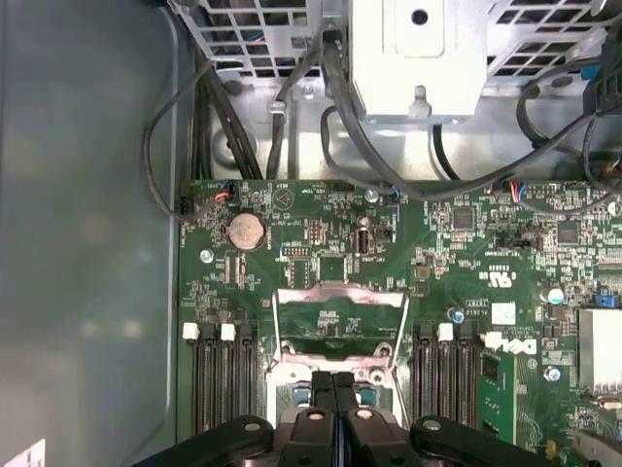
[request] Find the distance between the spot at pixel [315, 191] and the camera.
[reply] 22.2 cm from the camera.
[request] Find the distance between the cpu cover located at [341, 295] and the camera.
[reply] 21.8 cm from the camera.
[request] Find the distance between the spot at pixel [535, 177] and the camera.
[reply] 22.7 cm from the camera.
